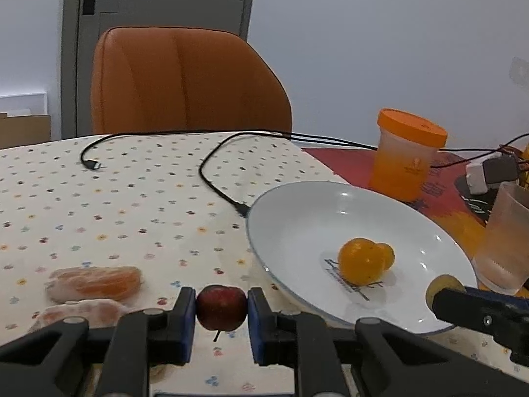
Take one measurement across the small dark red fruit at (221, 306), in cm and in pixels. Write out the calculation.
True size ≈ 1.8 cm
Edge pixels: (221, 285), (221, 331)
Size in the image = 331 − 285 = 46 px
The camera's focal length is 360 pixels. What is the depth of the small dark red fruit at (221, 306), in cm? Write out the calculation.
Distance from the camera = focal length × true size / size in the image = 360 × 1.8 / 46 = 14.1 cm
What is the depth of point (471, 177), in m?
0.522
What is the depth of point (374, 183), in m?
0.479
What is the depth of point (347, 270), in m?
0.273
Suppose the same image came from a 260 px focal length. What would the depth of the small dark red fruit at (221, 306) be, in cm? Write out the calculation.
Distance from the camera = focal length × true size / size in the image = 260 × 1.8 / 46 = 10.2 cm
